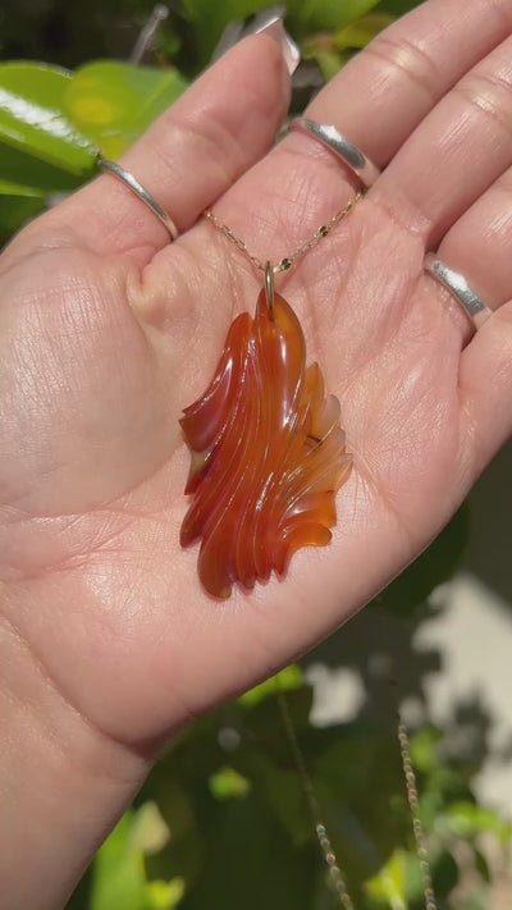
1. The gold chain necklace at pixel <261, 443> — how wide is it in reality in metres? Reply in plain English.
0.030 m
2. Tell me the actual length of the gold bail loop. Measure in metres. Reply in plain English.
Somewhere around 0.011 m.
3. What is the longest measurement of the wide silver band ring at pixel <341, 149> in metres? Reply in plain English.
Somewhere around 0.020 m.
4. How far does the wide silver band ring at pixel <341, 149> sit from the gold chain necklace at pixel <261, 443> in metres? Reply in plain English.
Approximately 0.062 m.
